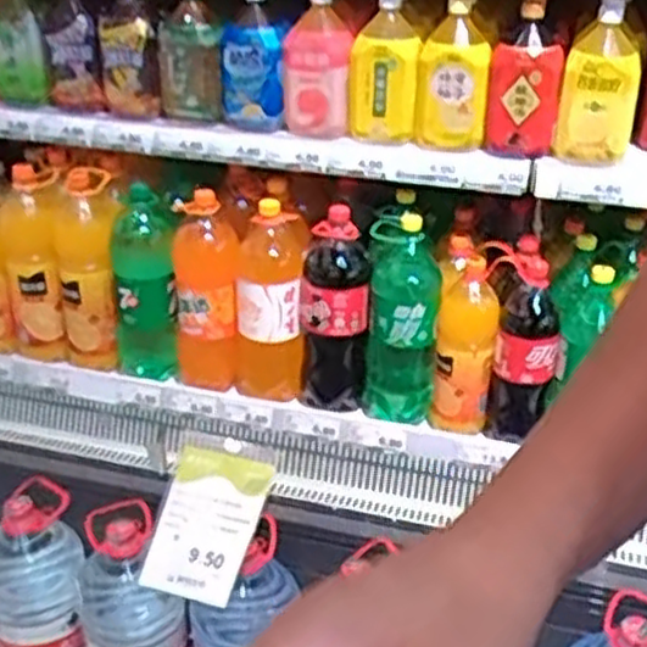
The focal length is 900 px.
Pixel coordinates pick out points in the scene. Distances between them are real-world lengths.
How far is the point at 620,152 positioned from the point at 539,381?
32.0 cm

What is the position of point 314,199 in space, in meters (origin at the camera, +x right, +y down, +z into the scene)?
(-0.013, -0.190, 1.382)

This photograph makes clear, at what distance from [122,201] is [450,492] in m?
0.655

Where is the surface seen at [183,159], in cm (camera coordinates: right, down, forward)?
(-20.2, -23.7, 131.1)

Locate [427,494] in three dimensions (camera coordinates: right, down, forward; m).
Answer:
(0.146, 0.241, 1.272)

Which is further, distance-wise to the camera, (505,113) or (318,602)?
(505,113)

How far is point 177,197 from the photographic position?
1.358 metres

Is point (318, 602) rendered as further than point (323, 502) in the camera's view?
No

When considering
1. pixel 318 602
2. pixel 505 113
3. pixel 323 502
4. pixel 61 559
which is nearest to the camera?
pixel 318 602

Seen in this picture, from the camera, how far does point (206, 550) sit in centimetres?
116.8

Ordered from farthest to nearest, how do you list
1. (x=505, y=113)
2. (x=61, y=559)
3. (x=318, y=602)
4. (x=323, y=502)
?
(x=61, y=559) > (x=323, y=502) > (x=505, y=113) > (x=318, y=602)

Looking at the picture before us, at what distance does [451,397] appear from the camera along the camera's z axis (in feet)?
4.197

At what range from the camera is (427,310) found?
1.236m

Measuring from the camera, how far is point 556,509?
1.049 feet

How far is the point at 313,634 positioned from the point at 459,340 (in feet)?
3.222

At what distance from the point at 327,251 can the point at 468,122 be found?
10.27 inches

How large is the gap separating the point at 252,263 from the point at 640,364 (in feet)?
3.092

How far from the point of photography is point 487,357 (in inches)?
49.57

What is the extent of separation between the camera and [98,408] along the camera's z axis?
54.87 inches

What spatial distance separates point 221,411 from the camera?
1.374m

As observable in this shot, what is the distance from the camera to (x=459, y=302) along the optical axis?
1243 mm

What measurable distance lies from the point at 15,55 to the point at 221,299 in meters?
0.437
